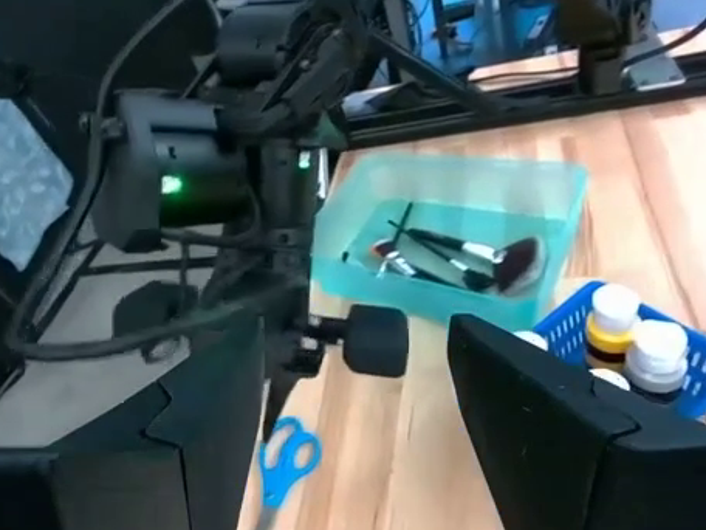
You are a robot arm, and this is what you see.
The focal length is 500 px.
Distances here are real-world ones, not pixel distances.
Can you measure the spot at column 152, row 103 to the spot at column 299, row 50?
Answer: Roughly 8.2 centimeters.
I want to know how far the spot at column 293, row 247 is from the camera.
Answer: Depth: 29.5 centimeters.
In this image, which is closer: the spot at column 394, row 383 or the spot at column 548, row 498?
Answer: the spot at column 548, row 498
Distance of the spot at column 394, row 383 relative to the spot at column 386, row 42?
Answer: Close to 43.1 centimeters.
